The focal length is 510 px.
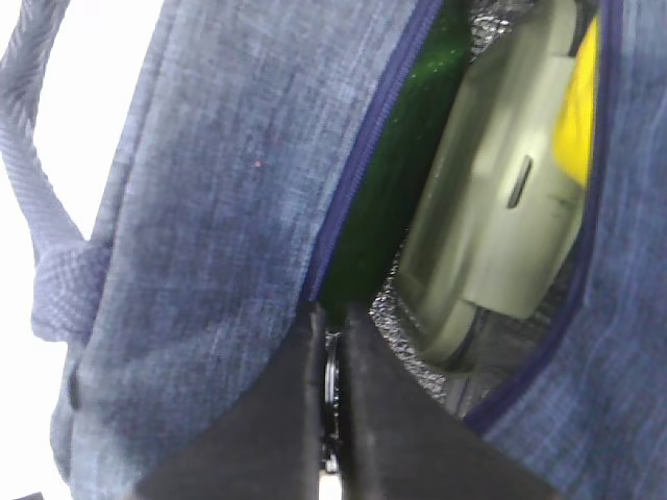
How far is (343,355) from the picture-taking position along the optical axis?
0.317 ft

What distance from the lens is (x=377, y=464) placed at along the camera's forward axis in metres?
0.06

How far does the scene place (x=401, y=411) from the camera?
75 mm

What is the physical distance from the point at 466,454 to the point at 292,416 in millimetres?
25

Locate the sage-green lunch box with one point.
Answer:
(500, 199)

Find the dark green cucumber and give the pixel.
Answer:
(401,168)

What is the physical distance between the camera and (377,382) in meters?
0.08

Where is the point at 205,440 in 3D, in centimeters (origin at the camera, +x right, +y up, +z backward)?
(-1.7, -2.8, -6.8)

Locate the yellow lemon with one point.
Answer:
(575, 116)

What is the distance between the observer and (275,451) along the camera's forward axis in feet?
0.21

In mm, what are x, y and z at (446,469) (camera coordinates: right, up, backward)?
(13, -28, -61)

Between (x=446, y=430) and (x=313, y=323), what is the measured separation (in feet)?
0.13

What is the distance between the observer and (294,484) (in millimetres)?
57

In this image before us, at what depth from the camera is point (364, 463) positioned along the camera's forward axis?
0.208 feet

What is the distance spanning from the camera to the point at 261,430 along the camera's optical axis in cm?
7.0
